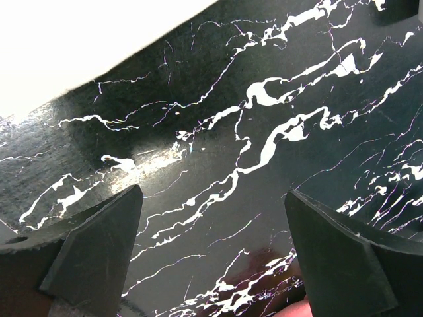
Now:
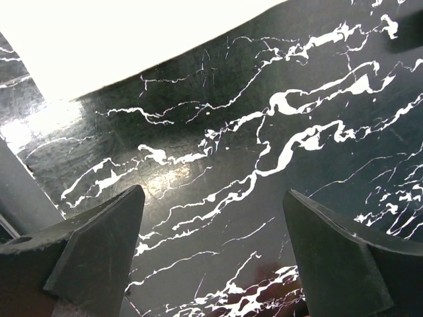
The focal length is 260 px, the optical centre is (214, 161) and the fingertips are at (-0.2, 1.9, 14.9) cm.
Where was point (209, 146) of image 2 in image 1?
[183, 148]
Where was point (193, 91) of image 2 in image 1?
[158, 90]
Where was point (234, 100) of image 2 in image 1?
[206, 95]
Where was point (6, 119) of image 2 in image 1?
out of view
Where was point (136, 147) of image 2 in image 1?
[99, 158]
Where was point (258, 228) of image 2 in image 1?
[244, 226]
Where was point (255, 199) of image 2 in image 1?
[239, 198]
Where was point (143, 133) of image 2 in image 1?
[104, 142]
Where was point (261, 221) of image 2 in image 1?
[247, 219]
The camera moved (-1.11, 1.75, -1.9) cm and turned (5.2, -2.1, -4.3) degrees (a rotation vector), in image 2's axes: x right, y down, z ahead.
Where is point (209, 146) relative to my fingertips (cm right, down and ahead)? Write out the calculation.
Match in image 1: (183, 148)
Lens distortion: small
Without the rotation = (183, 148) rotated by (-5.2, 2.1, 4.3) degrees = (193, 170)
Shift in y = 170 − 146 = 24 px
Pixels from centre = 170 − 161 = 9 px
Depth = (focal length × move down − pixels from centre × move ahead) ÷ shift = (260 × 1.75 − 9 × (-1.9)) ÷ 24 = (455 − (-17.1)) ÷ 24 = 472.1 ÷ 24 = 19.7 cm
Right of the camera = (x − centre x) × depth ÷ focal length = (209 − 214) × 19.7 ÷ 260 = -0.4 cm
Down from the camera = (y − centre y) × depth ÷ focal length = (146 − 161) × 19.7 ÷ 260 = -1.1 cm
From the fingertips = (right, down, depth) − fingertips = (-0.4, -1.1, 19.7) − (-0.2, 1.9, 14.9) = (-0.2, -3.0, 4.8) cm
Would the fingertips close on that exact spot? no
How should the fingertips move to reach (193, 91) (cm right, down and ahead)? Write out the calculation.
Match in image 1: (158, 90)
Lens distortion: small
Without the rotation = (158, 90) rotated by (-5.2, 2.1, 4.3) degrees = (173, 112)
Shift in y = 112 − 91 = 21 px
Pixels from centre = 112 − 161 = -49 px
Depth = (focal length × move down − pixels from centre × move ahead) ÷ shift = (260 × 1.75 − (-49) × (-1.9)) ÷ 21 = (455 − 93.1) ÷ 21 = 361.9 ÷ 21 = 17.2 cm
Right of the camera = (x − centre x) × depth ÷ focal length = (193 − 214) × 17.2 ÷ 260 = -1.4 cm
Down from the camera = (y − centre y) × depth ÷ focal length = (91 − 161) × 17.2 ÷ 260 = -4.6 cm
From the fingertips = (right, down, depth) − fingertips = (-1.4, -4.6, 17.2) − (-0.2, 1.9, 14.9) = (-1.2, -6.5, 2.3) cm
Would the fingertips close on that exact spot? no
